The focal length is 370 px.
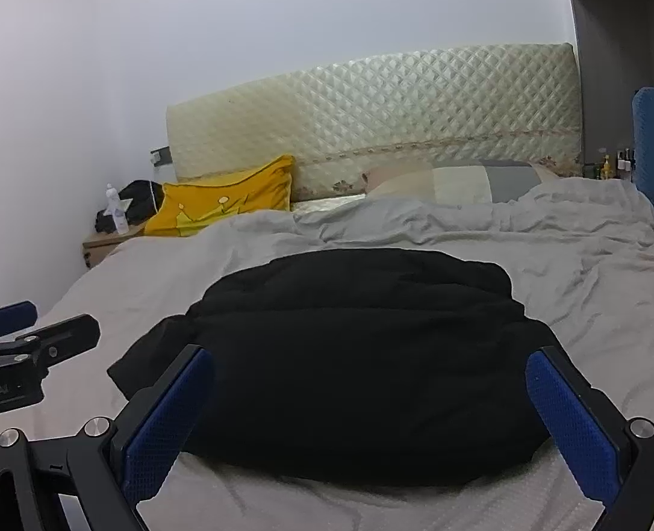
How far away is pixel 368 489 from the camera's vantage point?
1.162 feet

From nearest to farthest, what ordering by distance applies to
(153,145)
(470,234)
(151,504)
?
(151,504) → (470,234) → (153,145)

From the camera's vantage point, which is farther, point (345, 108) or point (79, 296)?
point (345, 108)

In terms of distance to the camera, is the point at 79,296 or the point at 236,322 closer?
the point at 236,322

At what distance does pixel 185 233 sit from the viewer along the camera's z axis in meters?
1.28

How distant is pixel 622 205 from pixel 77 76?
7.623 ft

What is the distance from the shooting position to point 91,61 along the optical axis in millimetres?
1447

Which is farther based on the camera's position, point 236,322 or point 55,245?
point 55,245

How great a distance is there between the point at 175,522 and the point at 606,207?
1.11 meters

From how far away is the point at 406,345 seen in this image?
355 mm

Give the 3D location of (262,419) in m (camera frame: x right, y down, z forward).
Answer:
(-0.067, 0.155, 0.348)

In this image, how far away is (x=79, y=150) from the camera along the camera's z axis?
1.49 meters

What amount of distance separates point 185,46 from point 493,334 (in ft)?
5.59

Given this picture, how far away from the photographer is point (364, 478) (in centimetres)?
32.8

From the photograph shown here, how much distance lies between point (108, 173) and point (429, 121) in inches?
63.97

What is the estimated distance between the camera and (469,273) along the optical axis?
482mm

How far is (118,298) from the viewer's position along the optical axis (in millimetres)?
916

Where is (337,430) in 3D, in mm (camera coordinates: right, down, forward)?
(7, 157, 329)

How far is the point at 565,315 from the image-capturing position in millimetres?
518

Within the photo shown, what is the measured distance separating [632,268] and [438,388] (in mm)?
558

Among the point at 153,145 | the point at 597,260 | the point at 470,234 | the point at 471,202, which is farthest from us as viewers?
the point at 153,145

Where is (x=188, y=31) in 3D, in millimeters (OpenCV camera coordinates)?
(-667, -1043, 1357)

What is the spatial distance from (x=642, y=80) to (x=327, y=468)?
1.70 m
